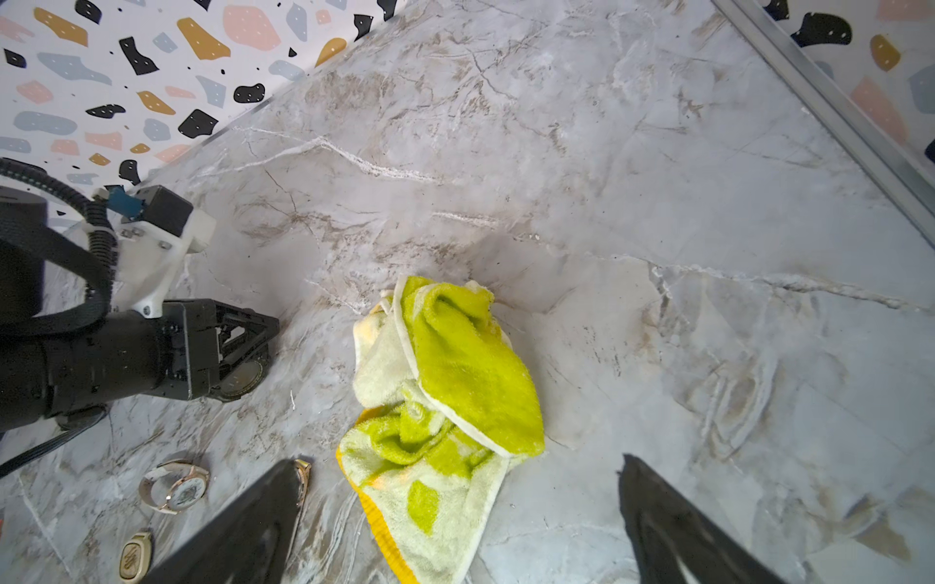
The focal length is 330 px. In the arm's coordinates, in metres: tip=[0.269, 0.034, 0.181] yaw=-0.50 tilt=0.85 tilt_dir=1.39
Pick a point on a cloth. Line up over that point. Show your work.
Cloth: at (449, 424)
Spot straight below the gripper: (531, 441)
Error right in the picture ≈ -0.059 m
Error up in the picture ≈ 0.009 m
Picture right, in the arm's axes = (cos(yaw), sin(yaw)) = (cos(-0.50), sin(-0.50)) = (0.878, -0.479)
Picture up, in the arm's axes = (-sin(yaw), cos(yaw)) = (0.479, 0.878)
Move = error right * picture right + error up * picture up = -0.059 * (0.878, -0.479) + 0.009 * (0.479, 0.878) = (-0.047, 0.036) m
New position = tip + move = (0.269, 0.034) + (-0.047, 0.036) = (0.222, 0.070) m
Length of the move = sqrt((-0.047)^2 + 0.036^2) = 0.059 m
Lined up before the move (within 0.02 m)? 0.059 >= 0.02, so no
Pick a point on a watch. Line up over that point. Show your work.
Watch: at (190, 487)
Spot straight below the gripper: (531, 441)
Error right in the picture ≈ -0.329 m
Error up in the picture ≈ -0.050 m
Picture right, in the arm's axes = (cos(yaw), sin(yaw)) = (cos(-0.50), sin(-0.50)) = (0.878, -0.479)
Picture up, in the arm's axes = (-sin(yaw), cos(yaw)) = (0.479, 0.878)
Move = error right * picture right + error up * picture up = -0.329 * (0.878, -0.479) + (-0.050) * (0.479, 0.878) = (-0.313, 0.114) m
New position = tip + move = (0.269, 0.034) + (-0.313, 0.114) = (-0.044, 0.148) m
Length of the move = sqrt((-0.313)^2 + 0.114^2) = 0.333 m
Lined up before the move (within 0.02 m)? 0.333 >= 0.02, so no
